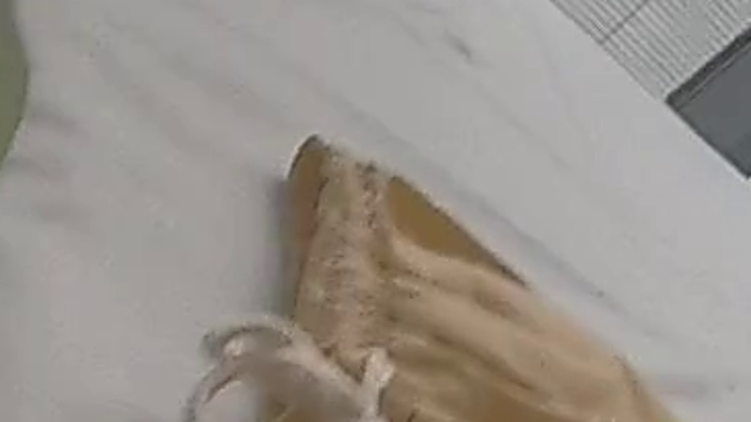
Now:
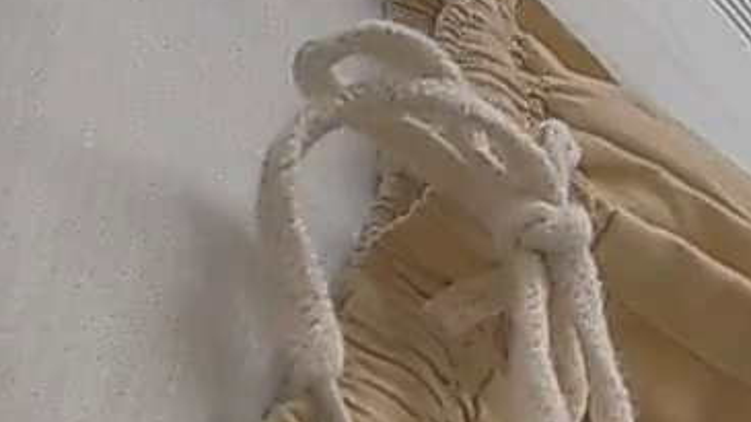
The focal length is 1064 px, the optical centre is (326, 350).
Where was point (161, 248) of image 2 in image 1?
out of view
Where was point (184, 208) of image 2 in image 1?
out of view
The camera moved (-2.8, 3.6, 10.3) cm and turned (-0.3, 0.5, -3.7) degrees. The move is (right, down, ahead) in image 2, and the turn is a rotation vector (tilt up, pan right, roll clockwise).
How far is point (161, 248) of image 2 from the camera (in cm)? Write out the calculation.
Same point in image 1: out of view, so can't triangulate
Estimated depth ≈ 15.9 cm
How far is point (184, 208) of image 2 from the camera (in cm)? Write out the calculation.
Same point in image 1: out of view, so can't triangulate
Estimated depth ≈ 16.9 cm
